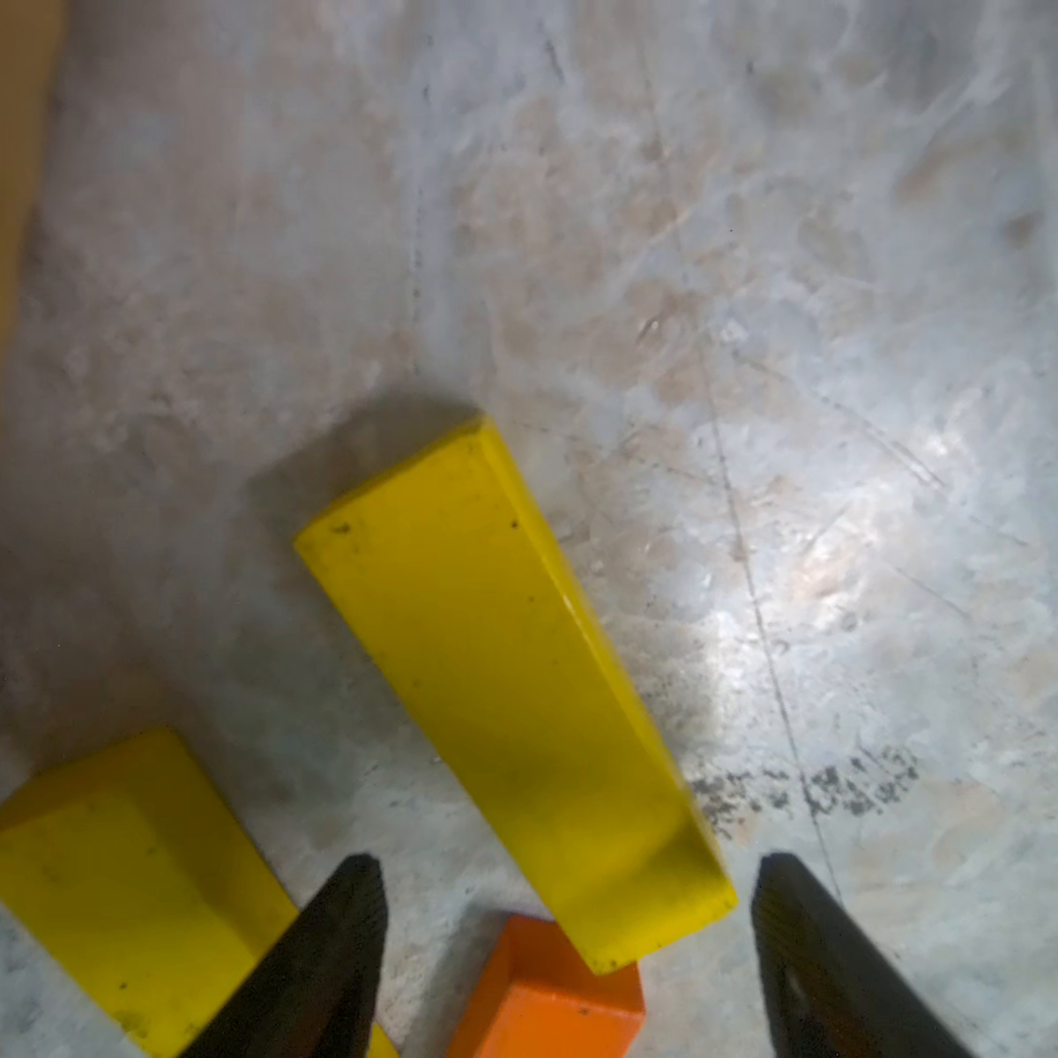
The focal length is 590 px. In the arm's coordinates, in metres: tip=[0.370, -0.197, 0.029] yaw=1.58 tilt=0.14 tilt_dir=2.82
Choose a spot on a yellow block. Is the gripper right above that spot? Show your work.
Yellow block: pixel (435, 560)
Spot straight below the gripper: (569, 853)
Offset right in the picture ≈ -0.019 m
Offset up in the picture ≈ 0.050 m
Picture right, in the arm's axes = (cos(yaw), sin(yaw)) = (cos(1.58), sin(1.58)) = (-0.009, 1.000)
Picture up, in the arm's axes = (-sin(yaw), cos(yaw)) = (-1.000, -0.009)
Move = offset right · picture right + offset up · picture up = -0.019 · (-0.009, 1.000) + 0.050 · (-1.000, -0.009) = (-0.050, -0.019) m
Target = tip + move = (0.370, -0.197) + (-0.050, -0.019) = (0.320, -0.216) m
Length of the move = √((-0.050)² + (-0.019)²) = 0.053 m
Lined up (within 0.02 m)? 0.053 ≥ 0.02, so no
